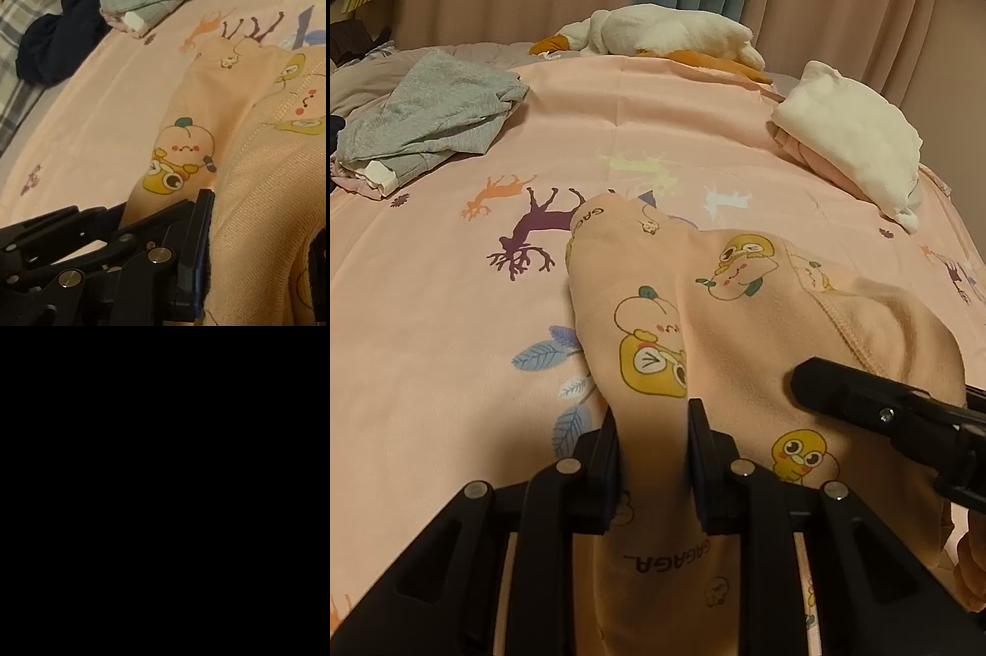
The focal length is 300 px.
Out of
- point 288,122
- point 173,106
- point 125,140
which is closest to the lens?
point 288,122

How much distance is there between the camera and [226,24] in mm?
313

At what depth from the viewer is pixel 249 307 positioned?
71 mm

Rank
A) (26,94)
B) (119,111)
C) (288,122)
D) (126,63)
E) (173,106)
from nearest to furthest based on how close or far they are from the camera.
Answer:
(288,122) → (173,106) → (119,111) → (126,63) → (26,94)

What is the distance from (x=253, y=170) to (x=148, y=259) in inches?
1.73

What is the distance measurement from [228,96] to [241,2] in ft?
0.711

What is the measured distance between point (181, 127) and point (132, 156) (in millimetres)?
121

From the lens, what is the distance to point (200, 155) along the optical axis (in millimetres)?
174

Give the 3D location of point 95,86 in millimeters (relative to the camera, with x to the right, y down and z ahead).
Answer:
(-117, -122, 484)

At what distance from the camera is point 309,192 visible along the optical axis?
0.078 meters

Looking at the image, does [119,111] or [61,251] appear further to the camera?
[119,111]

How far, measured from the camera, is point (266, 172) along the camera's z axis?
8.9 centimetres

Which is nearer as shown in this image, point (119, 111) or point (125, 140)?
point (125, 140)

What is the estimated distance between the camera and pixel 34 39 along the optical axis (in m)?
0.639

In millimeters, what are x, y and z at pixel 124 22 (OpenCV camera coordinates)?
(-77, -238, 483)

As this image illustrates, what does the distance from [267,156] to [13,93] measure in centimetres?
75.5

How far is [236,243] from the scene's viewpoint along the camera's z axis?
80 millimetres

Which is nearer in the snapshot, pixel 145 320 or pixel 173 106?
pixel 145 320

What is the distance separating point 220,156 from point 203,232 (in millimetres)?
85

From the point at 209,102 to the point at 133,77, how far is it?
0.793 feet

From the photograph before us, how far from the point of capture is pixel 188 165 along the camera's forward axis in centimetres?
17.3

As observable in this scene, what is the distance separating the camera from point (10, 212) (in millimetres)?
463

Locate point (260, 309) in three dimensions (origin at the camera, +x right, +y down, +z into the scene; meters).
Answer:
(0.023, 0.040, 0.070)
